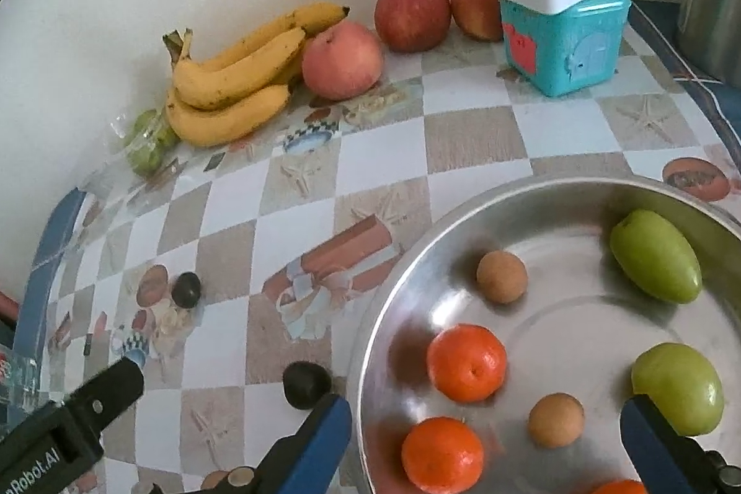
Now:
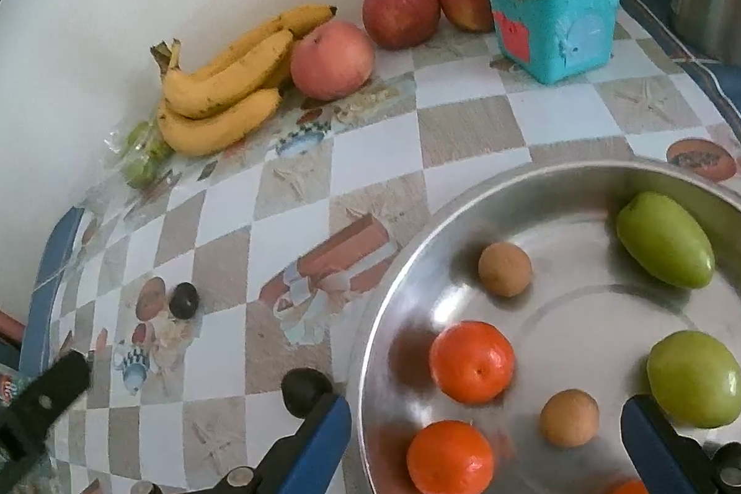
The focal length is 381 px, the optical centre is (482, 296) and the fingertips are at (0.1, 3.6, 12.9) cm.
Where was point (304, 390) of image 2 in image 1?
[304, 383]
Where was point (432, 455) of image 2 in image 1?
[425, 449]
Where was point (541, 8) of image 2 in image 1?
[550, 24]
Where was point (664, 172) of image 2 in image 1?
[658, 190]
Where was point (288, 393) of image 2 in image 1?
[288, 385]
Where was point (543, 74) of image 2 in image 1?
[548, 87]
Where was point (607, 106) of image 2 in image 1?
[608, 122]
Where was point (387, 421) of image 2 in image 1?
[384, 416]
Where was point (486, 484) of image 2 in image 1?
[475, 478]
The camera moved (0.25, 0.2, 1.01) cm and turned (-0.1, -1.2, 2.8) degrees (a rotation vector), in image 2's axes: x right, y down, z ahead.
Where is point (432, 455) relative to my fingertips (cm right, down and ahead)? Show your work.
In image 1: (425, 449)
Lens distortion: small
Without the rotation = (425, 449) rotated by (0.1, 1.2, -2.8) degrees = (441, 450)
Disparity in x = 441 - 432 = 9 px, too small to triangulate
Depth ≈ 14.4 cm
Right of the camera ≈ -2.0 cm
Down from the camera ≈ 6.4 cm
Offset = (right, down, depth) - fingertips = (-2.0, 6.4, 14.4) - (0.1, 3.6, 12.9) = (-2.1, 2.8, 1.5) cm
Would closing now pinch that exact spot? no
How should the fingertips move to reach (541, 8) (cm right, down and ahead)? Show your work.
In image 1: (550, 24)
Lens distortion: too large to triangulate
Depth ≈ 18.7 cm
Right of the camera ≈ 3.7 cm
Down from the camera ≈ -18.1 cm
Offset = (right, down, depth) - fingertips = (3.7, -18.1, 18.7) - (0.1, 3.6, 12.9) = (3.6, -21.7, 5.8) cm
Would closing now pinch that exact spot? no
